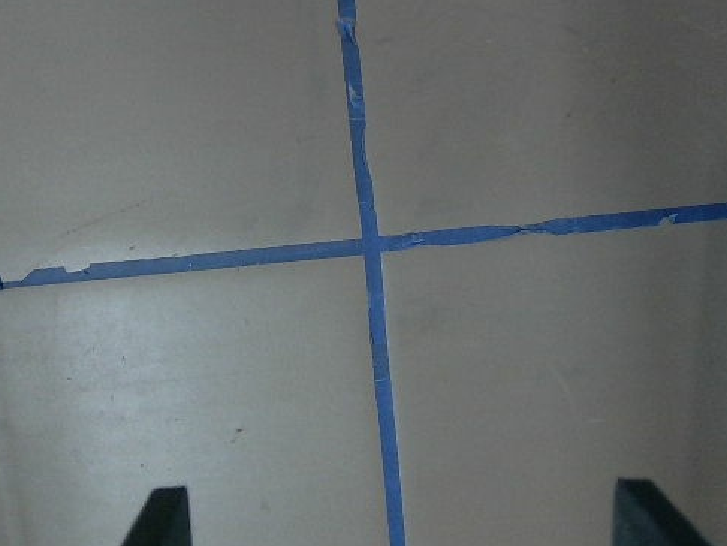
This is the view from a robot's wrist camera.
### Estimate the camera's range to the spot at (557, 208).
41.7 centimetres

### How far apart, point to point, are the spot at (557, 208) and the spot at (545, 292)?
5.2 centimetres

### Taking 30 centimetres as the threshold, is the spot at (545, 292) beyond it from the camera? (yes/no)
yes

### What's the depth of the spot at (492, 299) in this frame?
42.7 centimetres

